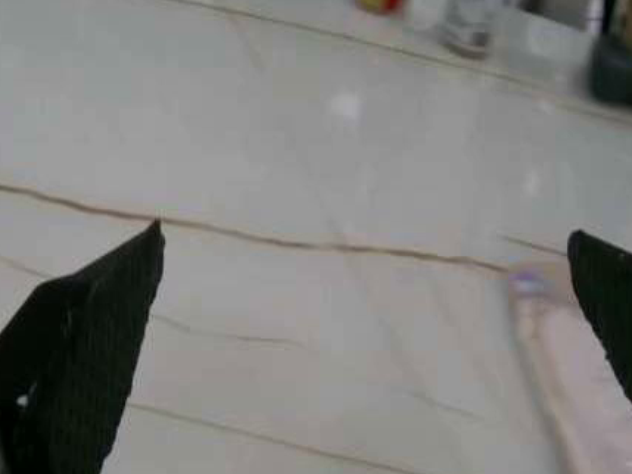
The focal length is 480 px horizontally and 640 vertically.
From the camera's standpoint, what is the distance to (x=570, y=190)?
1.180ft

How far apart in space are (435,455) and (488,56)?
398mm

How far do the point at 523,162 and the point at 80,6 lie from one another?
393 millimetres

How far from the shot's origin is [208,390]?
0.203m

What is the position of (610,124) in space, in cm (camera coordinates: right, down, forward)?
(28.2, -8.1, 44.9)

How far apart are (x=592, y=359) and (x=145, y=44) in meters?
0.363

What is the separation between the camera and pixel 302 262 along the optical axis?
262mm

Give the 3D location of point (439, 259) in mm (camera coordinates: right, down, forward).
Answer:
(74, 10, 283)

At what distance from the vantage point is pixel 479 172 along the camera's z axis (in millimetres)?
352

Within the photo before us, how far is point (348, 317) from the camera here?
0.242 metres

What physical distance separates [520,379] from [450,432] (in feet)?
0.167

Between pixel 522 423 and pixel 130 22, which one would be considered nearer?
pixel 522 423

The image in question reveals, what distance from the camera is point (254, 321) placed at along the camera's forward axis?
23.0 cm

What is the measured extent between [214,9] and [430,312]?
1.083 ft

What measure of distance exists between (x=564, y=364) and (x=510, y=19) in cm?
45.5

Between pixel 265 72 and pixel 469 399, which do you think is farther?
pixel 265 72

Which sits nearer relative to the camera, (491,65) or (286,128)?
(286,128)

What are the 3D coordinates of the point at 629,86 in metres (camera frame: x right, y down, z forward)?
(0.303, -0.109, 0.453)

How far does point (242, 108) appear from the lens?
35.4cm

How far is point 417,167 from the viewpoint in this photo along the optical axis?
344 millimetres

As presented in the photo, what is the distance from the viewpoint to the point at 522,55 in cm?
53.1

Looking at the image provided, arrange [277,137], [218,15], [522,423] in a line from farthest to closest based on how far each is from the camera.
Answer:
[218,15]
[277,137]
[522,423]

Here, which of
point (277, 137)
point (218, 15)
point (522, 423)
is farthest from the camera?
point (218, 15)
